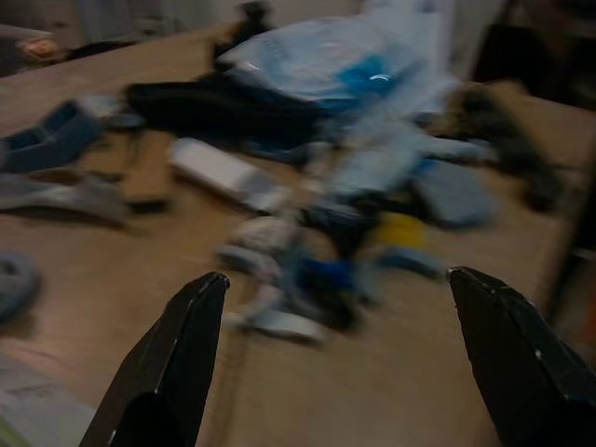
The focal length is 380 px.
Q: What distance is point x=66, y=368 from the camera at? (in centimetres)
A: 19 centimetres.
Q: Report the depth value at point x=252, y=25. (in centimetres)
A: 44 centimetres.
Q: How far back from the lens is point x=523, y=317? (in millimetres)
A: 78 millimetres.
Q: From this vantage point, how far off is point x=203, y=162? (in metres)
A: 0.32 metres.
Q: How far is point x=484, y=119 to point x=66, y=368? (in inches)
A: 17 inches.
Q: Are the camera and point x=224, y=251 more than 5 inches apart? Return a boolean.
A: True
